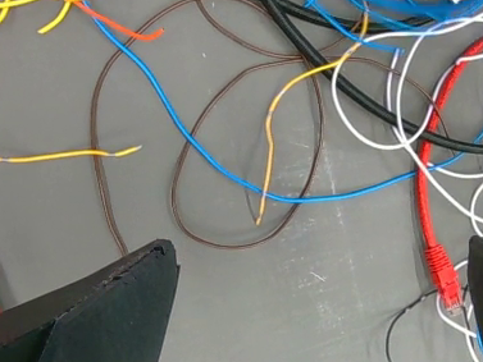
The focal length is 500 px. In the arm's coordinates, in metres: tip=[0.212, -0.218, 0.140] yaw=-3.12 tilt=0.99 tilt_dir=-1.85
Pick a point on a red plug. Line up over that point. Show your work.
Red plug: at (442, 271)
Going straight down, the gripper lands at: (225, 236)
Gap right in the image ≈ 0.129 m
Gap up in the image ≈ -0.024 m
Image right, in the arm's axes = (cos(yaw), sin(yaw)) = (cos(-3.12), sin(-3.12)) = (-1.000, -0.022)
Image up, in the arm's axes = (-sin(yaw), cos(yaw)) = (0.022, -1.000)
Move = gap right × image right + gap up × image up = 0.129 × (-1.000, -0.022) + (-0.024) × (0.022, -1.000) = (-0.130, 0.021) m
Goal = tip + move = (0.212, -0.218) + (-0.130, 0.021) = (0.082, -0.197) m
Distance to move = √((-0.130)² + 0.021²) = 0.132 m
Lined up to begin with (within 0.02 m)? 0.132 ≥ 0.02, so no
